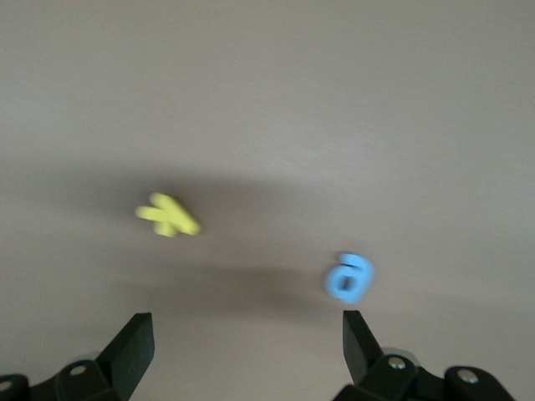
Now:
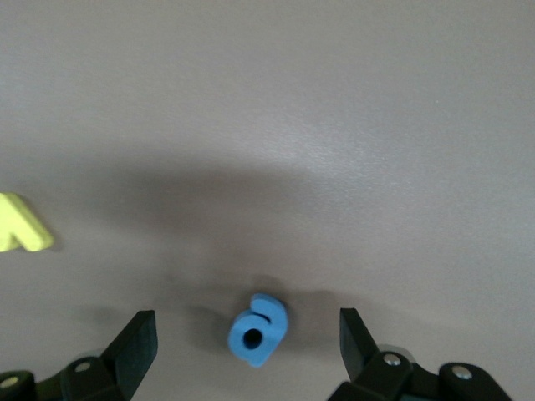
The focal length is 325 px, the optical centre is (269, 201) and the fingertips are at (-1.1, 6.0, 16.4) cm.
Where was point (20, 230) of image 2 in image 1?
[181, 221]
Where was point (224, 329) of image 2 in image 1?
[322, 279]
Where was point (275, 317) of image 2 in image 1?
[363, 267]
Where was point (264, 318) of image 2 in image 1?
[354, 268]
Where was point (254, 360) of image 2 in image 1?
[349, 298]
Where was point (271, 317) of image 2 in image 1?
[359, 266]
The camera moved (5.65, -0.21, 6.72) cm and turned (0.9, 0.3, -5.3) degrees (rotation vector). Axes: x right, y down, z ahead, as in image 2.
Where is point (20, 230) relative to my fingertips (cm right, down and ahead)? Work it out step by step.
Match in image 1: (181, 221)
Lens distortion: small
Corrected for the turn = (181, 221) rotated by (-0.9, -0.3, 5.3) degrees = (177, 218)
Parallax in x = 177 - 20 = 157 px
Pixels from centre = 177 - 269 = -92 px
Depth = (focal length × move right - pixels from centre × move ahead) / parallax = (325 × 5.65 - (-92) × 6.72) / 157 = (1836.25 - (-618.24)) / 157 = 2454.49 / 157 = 15.6 cm
Right of the camera ≈ -12.1 cm
Down from the camera ≈ 1.4 cm
Offset = (right, down, depth) - fingertips = (-12.1, 1.4, 15.6) - (-1.1, 6.0, 16.4) = (-11.0, -4.6, -0.8) cm
If I closed now, would that point be between the fingertips? no
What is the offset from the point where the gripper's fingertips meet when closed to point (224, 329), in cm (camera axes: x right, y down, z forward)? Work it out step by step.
Match in image 1: (322, 279)
Lens distortion: small
Corrected for the turn = (322, 279) rotated by (-0.9, -0.3, 5.3) degrees = (313, 289)
Parallax in x = 313 - 224 = 89 px
Pixels from centre = 313 - 269 = 44 px
Depth = (focal length × move right - pixels from centre × move ahead) / parallax = (325 × 5.65 - 44 × 6.72) / 89 = (1836.25 - 295.68) / 89 = 1540.57 / 89 = 17.3 cm
Right of the camera = (x - centre x) × depth / focal length = (224 - 269) × 17.3 / 325 = -2.4 cm
Down from the camera = (y - centre y) × depth / focal length = (329 - 201) × 17.3 / 325 = 6.8 cm
Offset = (right, down, depth) - fingertips = (-2.4, 6.8, 17.3) - (-1.1, 6.0, 16.4) = (-1.3, 0.8, 0.9) cm
If I closed now, would that point be between the fingertips? maybe
